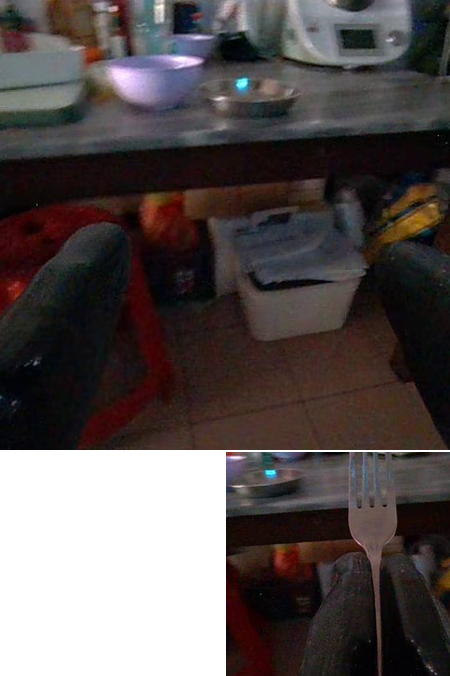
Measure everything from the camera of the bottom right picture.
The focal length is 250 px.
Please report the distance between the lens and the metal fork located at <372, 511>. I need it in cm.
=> Roughly 11.2 cm from the viewpoint.
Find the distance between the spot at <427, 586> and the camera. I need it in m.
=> 0.074 m, roughly.
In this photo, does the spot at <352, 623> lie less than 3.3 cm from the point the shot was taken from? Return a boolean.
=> false
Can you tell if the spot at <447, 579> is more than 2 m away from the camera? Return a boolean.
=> false
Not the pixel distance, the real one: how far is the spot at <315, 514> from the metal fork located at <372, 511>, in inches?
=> Straight line: 14.2 in.
